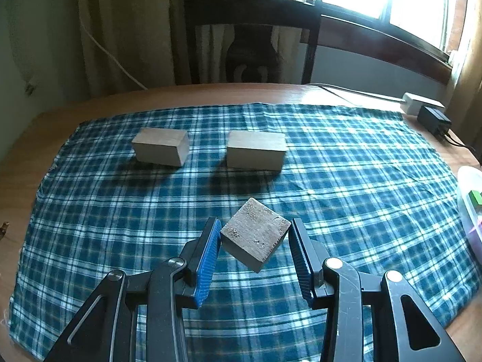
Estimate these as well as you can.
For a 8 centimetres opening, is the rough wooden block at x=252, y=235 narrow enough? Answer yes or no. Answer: Yes.
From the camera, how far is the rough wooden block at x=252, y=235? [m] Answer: Approx. 0.109 metres.
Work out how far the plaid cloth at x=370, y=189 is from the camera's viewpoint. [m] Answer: Approx. 0.211 metres.
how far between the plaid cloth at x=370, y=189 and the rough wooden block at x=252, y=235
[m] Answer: Approx. 0.170 metres.
